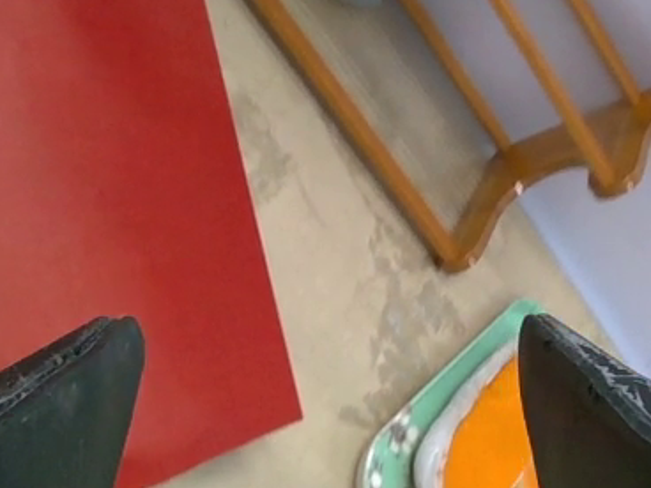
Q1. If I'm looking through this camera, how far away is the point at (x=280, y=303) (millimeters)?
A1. 515 millimeters.

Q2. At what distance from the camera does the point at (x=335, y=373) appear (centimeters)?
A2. 53 centimeters.

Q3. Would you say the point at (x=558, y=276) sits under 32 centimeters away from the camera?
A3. Nope.

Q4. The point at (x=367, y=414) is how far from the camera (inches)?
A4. 21 inches.

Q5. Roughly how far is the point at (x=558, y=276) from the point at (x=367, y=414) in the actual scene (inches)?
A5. 13 inches.

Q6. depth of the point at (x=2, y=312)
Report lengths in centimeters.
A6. 34 centimeters.

